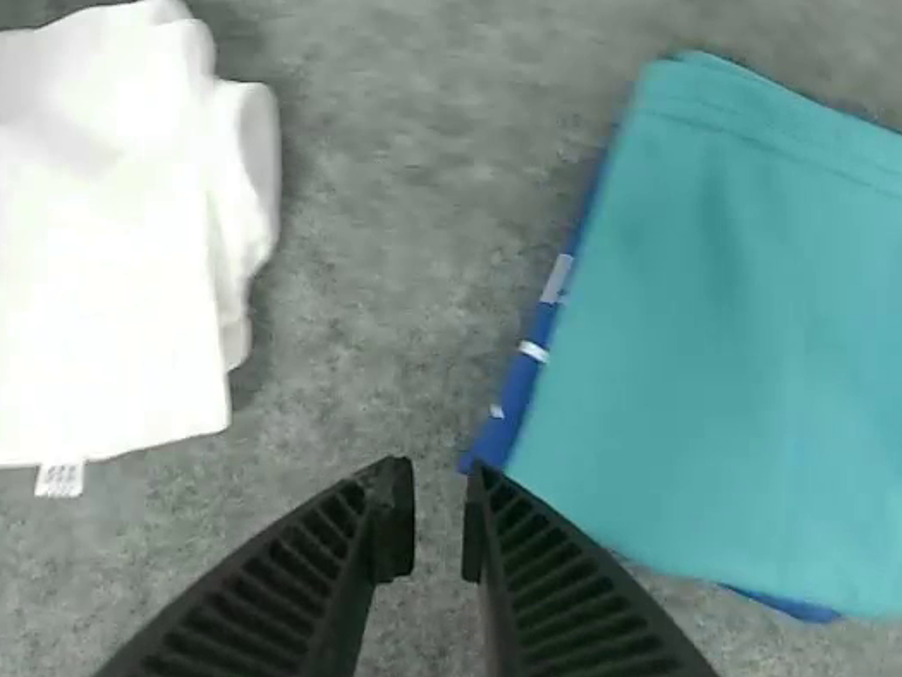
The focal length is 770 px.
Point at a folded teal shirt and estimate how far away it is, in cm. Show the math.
Location: (775, 356)
Edges: (671, 573), (860, 121)
Size in pixels = √((860 − 671)² + (573 − 121)²) = 490 px
Real size ≈ 16.6 cm
Distance from the camera = focal length × real size ÷ size in pixels = 770 × 16.6 ÷ 490 = 26.1 cm
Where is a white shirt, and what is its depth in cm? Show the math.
Location: (52, 286)
Edges: (89, 9), (89, 461)
Size in pixels = 461 − 9 = 452 px
Real size ≈ 15.9 cm
Distance from the camera = focal length × real size ÷ size in pixels = 770 × 15.9 ÷ 452 = 27.1 cm
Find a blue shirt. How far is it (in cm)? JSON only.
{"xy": [511, 401], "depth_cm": 27.9}
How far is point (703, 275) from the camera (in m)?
0.266
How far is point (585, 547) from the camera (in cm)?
10.6
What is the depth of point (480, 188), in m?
0.292
